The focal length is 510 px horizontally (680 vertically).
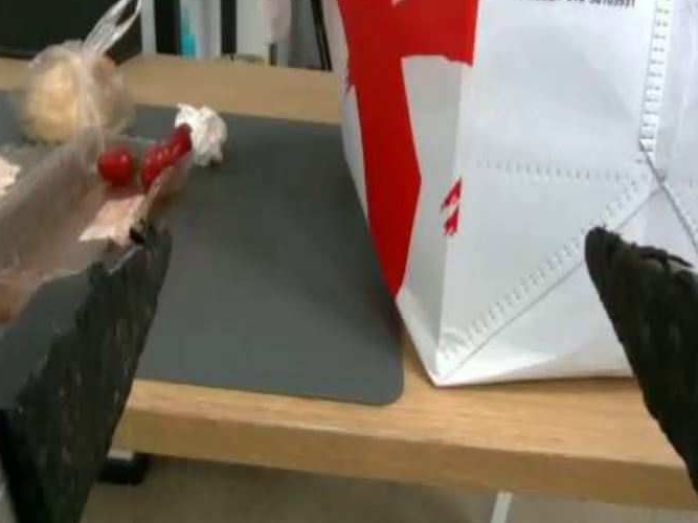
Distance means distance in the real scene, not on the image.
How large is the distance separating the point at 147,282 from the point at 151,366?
0.178 m

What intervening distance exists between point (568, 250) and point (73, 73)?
1.489ft

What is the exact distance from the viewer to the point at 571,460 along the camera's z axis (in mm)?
259

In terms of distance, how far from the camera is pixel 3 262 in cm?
32.2

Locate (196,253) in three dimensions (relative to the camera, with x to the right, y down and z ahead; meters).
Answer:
(-0.112, -0.004, 0.371)

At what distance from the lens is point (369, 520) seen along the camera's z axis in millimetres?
1201

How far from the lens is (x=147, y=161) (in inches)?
16.00

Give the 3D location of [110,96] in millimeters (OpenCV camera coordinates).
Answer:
(-234, -121, 490)

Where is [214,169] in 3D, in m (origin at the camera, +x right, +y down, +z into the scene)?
(-0.129, -0.066, 0.483)

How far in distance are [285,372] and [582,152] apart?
178 millimetres

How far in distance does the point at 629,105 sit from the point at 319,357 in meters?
0.190

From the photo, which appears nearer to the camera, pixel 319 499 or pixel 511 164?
pixel 511 164

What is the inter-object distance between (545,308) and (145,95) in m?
0.564

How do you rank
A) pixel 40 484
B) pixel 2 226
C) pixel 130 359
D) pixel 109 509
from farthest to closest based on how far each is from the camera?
pixel 109 509
pixel 2 226
pixel 130 359
pixel 40 484

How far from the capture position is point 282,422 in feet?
0.845

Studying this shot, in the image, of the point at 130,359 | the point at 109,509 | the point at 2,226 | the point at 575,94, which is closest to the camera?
the point at 130,359

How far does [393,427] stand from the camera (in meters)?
0.262

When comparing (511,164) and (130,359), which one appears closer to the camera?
(130,359)

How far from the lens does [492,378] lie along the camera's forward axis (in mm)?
284

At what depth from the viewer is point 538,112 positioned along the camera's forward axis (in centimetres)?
24.7

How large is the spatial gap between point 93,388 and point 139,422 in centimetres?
18.1

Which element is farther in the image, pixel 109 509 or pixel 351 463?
pixel 109 509

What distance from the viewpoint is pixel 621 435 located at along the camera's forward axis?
27.1 centimetres
